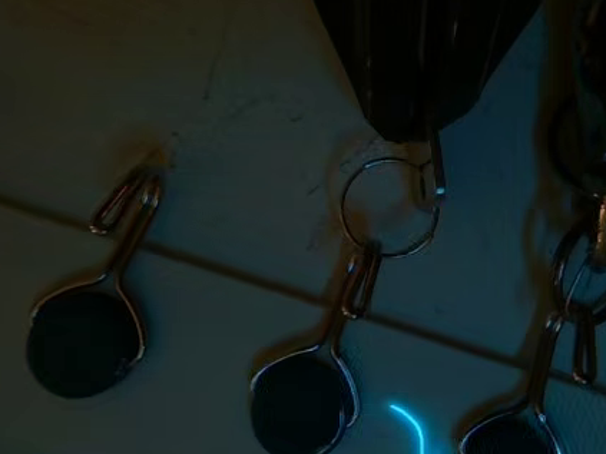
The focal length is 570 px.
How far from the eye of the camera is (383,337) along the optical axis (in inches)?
4.21

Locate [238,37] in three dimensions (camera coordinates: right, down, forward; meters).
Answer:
(-0.012, -0.035, 0.104)

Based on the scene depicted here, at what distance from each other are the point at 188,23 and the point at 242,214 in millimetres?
36

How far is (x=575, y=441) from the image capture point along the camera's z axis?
0.11m

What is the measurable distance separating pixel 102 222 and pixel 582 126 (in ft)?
0.28

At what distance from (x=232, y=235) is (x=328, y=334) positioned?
25 millimetres

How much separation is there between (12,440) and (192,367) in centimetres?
3.5

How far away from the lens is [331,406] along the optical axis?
0.10m

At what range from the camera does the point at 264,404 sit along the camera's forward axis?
0.11m

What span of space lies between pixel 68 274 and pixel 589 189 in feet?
0.31

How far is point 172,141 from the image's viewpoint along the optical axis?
106 millimetres

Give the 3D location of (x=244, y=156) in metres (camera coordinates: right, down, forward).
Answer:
(-0.011, -0.013, 0.106)

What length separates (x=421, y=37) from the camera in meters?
0.07

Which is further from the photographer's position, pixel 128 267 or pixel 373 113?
pixel 128 267

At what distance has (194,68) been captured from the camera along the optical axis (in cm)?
10.5

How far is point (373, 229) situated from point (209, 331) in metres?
0.04

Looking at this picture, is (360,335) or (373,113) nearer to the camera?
(373,113)

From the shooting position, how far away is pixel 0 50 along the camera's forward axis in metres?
0.11

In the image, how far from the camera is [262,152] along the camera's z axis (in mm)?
105

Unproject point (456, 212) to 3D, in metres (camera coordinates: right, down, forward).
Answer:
(0.029, -0.003, 0.104)

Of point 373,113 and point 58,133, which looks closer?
point 373,113
